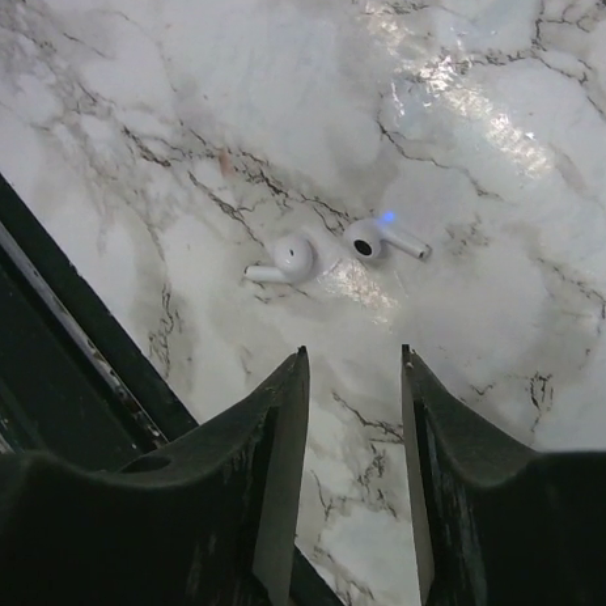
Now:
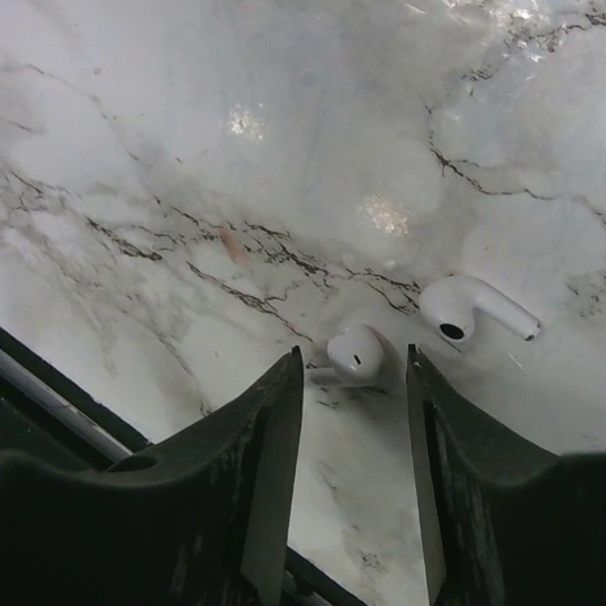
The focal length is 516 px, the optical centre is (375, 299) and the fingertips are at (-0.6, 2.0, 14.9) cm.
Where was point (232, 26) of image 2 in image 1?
[268, 17]
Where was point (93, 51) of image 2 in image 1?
[169, 13]
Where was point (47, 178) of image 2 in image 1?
[104, 92]
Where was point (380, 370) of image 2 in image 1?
[307, 276]
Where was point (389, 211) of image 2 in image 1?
[340, 158]
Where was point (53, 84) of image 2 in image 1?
[132, 28]
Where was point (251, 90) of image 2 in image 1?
[269, 60]
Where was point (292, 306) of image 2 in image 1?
[256, 217]
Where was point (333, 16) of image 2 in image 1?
[334, 24]
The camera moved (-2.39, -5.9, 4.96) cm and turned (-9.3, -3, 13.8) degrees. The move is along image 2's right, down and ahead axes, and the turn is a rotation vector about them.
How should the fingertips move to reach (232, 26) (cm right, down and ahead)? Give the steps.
In image 1: (268, 17)
Lens distortion: small
Corrected for the turn = (268, 17) rotated by (9.3, 3, -13.8) degrees = (206, -62)
Shift in y = -62 - 26 = -88 px
Pixels from centre = -62 - 299 = -361 px
Depth = (focal length * move down - pixels from centre * move ahead) / shift = (516 * (-5.9) - (-361) * 4.96) / (-88) = (-3044.4 - (-1790.56)) / (-88) = -1253.84 / (-88) = 14.2 cm
Right of the camera = (x - centre x) * depth / focal length = (232 - 375) * 14.2 / 516 = -3.9 cm
Down from the camera = (y - centre y) * depth / focal length = (26 - 299) * 14.2 / 516 = -7.5 cm
From the fingertips = (right, down, depth) - fingertips = (-3.9, -7.5, 14.2) - (-0.6, 2.0, 14.9) = (-3.3, -9.5, -0.7) cm
Between the fingers? no
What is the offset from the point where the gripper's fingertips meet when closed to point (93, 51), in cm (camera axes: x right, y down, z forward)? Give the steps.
In image 1: (169, 13)
Lens distortion: small
Corrected for the turn = (169, 13) rotated by (9.3, 3, -13.8) degrees = (103, -37)
Shift in y = -37 - 51 = -88 px
Pixels from centre = -37 - 299 = -336 px
Depth = (focal length * move down - pixels from centre * move ahead) / shift = (516 * (-5.9) - (-336) * 4.96) / (-88) = (-3044.4 - (-1666.56)) / (-88) = -1377.84 / (-88) = 15.7 cm
Right of the camera: about -8.8 cm
Down from the camera: about -7.6 cm
From the fingertips = (right, down, depth) - fingertips = (-8.8, -7.6, 15.7) - (-0.6, 2.0, 14.9) = (-8.2, -9.6, 0.8) cm
Between the fingers? no
